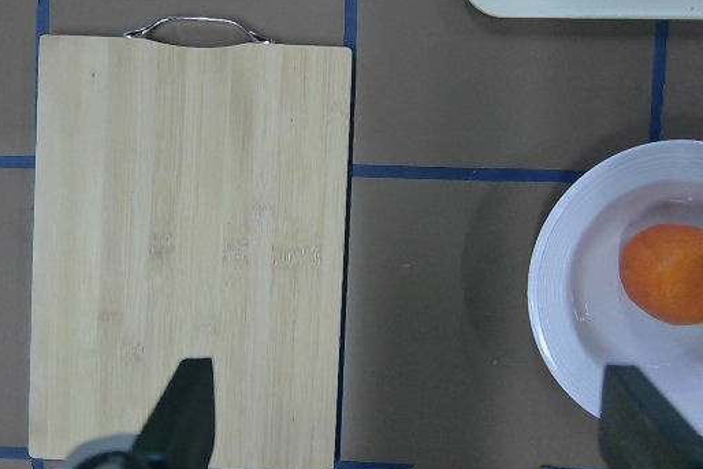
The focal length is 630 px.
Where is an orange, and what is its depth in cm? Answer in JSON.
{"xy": [676, 265], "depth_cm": 43.3}
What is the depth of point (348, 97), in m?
0.49
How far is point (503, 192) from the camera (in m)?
0.50
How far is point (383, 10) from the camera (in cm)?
49.9
